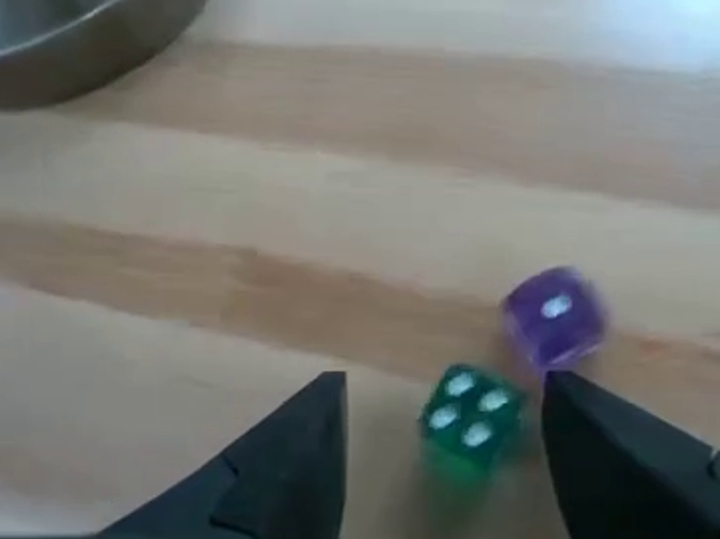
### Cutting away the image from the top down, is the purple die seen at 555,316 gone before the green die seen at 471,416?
yes

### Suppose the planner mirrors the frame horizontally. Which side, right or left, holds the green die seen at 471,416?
left

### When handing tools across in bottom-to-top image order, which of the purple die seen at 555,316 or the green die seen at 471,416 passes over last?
the purple die

